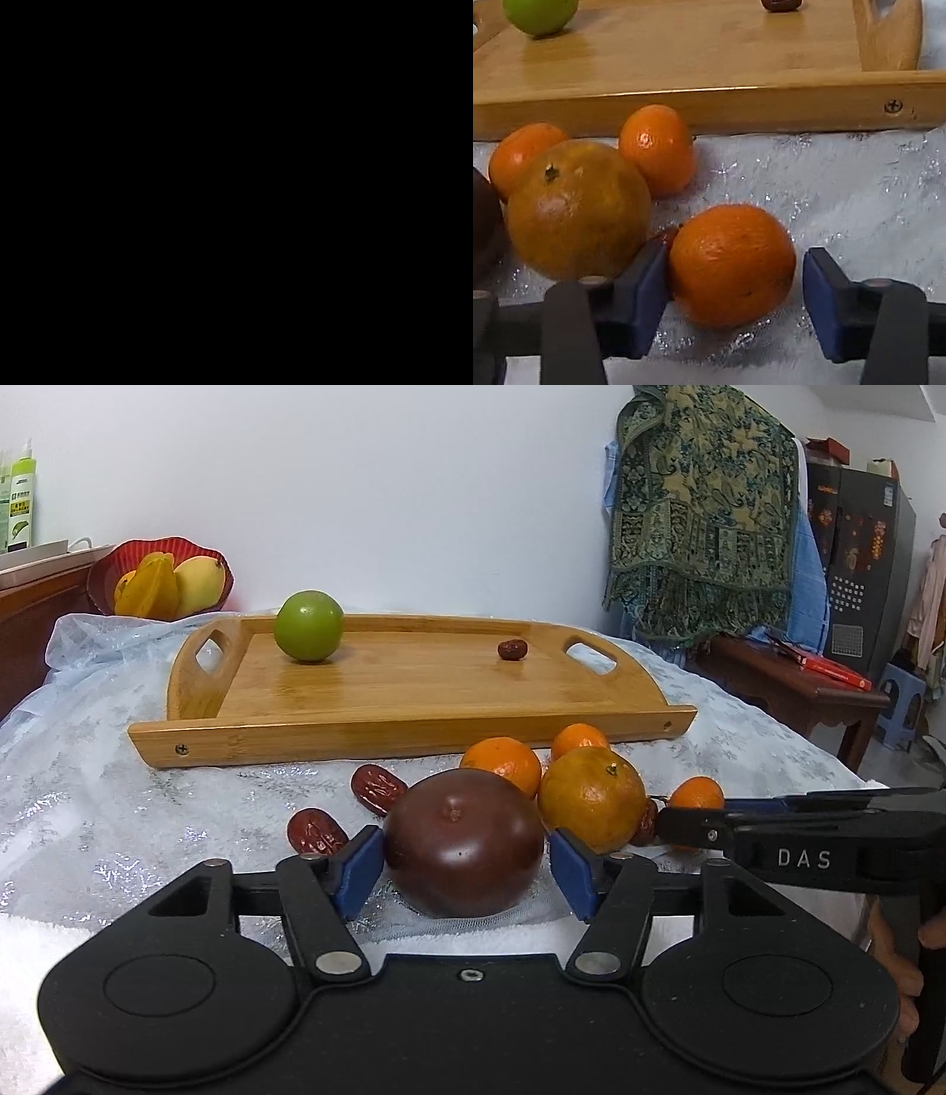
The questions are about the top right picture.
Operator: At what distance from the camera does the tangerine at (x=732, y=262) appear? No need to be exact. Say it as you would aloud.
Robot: thirteen centimetres
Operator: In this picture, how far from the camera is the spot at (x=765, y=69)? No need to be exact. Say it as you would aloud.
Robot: twenty-eight centimetres
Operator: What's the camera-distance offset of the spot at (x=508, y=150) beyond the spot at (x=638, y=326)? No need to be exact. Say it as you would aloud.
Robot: twelve centimetres
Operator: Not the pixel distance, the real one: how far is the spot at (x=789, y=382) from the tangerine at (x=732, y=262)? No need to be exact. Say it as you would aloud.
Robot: four centimetres
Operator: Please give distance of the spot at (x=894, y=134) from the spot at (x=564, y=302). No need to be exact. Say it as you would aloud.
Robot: eighteen centimetres
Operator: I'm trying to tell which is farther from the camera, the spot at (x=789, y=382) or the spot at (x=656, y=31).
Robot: the spot at (x=656, y=31)
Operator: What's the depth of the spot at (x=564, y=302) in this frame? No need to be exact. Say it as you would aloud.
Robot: nine centimetres
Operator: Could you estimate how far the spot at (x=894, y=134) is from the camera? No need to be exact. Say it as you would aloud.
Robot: twenty-three centimetres
